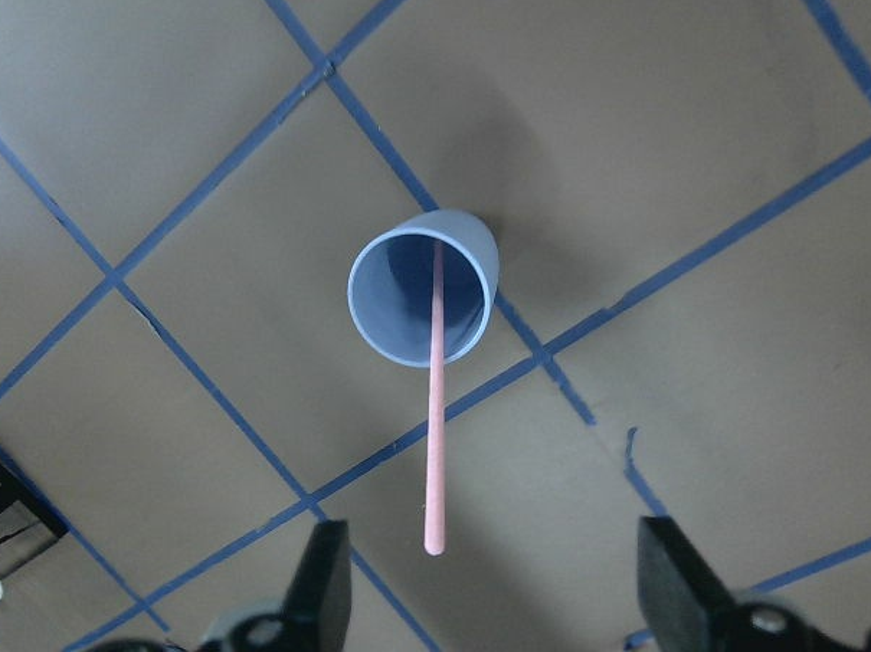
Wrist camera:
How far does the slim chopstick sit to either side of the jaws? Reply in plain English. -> Measured sideways from the fingers, the position of the slim chopstick is 0.7 inches to the left.
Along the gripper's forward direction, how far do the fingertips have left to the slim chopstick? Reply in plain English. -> Measured along the approach axis, the fingertips are short of the slim chopstick by 6.7 inches.
